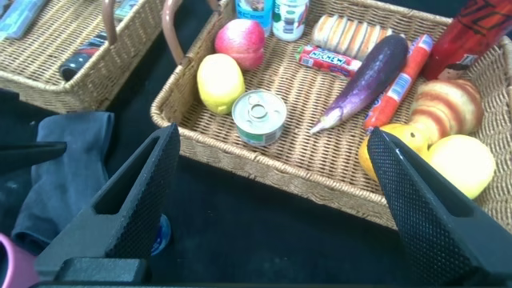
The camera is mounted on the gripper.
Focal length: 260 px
Operator: gripper aperture needed for the yellow fruit located at <221, 85> (cm)? Round it. Don't use digits.
Robot: six centimetres
Operator: The yellow fruit located at <221, 85> — depth (cm)? Round it. Don't use digits.
Robot: thirty-three centimetres
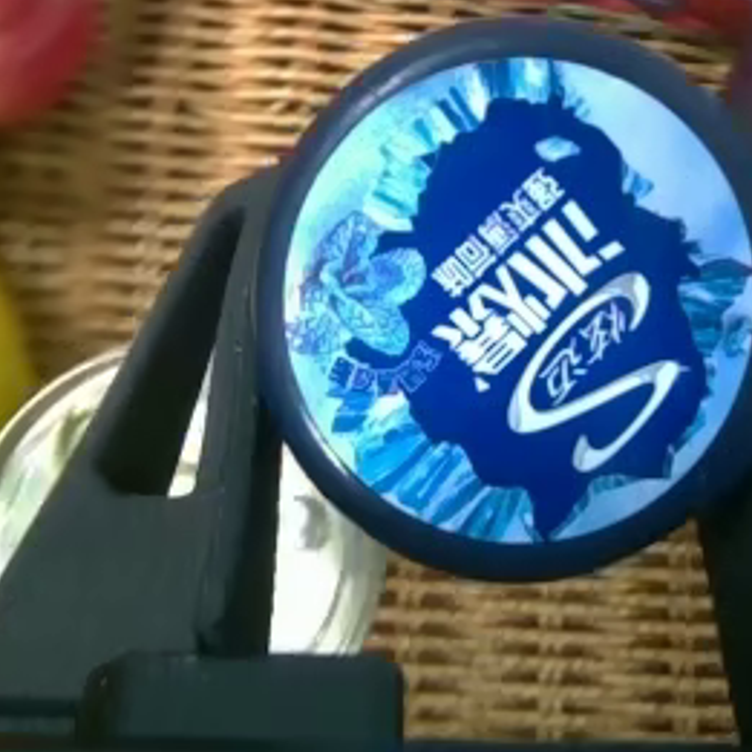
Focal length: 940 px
Operator: gripper aperture needed for the small blue jar located at <540, 275> (cm)? Round it. Don't use digits.
Robot: five centimetres
Operator: The small blue jar located at <540, 275> — depth (cm)? Round it. Don't use digits.
Robot: nine centimetres
